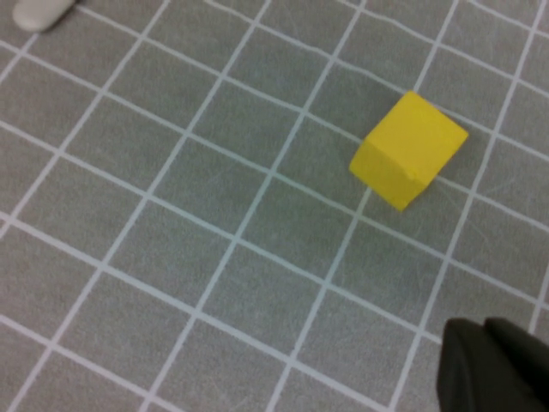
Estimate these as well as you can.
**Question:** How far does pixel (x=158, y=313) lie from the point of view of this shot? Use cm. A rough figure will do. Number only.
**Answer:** 23

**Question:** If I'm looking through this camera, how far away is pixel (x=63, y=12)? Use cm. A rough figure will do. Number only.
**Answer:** 28

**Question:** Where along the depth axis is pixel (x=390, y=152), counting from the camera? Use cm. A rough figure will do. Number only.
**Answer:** 23

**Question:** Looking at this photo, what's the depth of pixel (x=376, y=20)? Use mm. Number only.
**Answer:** 302

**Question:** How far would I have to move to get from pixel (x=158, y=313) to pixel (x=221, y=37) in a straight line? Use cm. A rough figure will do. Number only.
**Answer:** 16

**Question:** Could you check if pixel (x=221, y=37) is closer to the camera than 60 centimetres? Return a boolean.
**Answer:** true

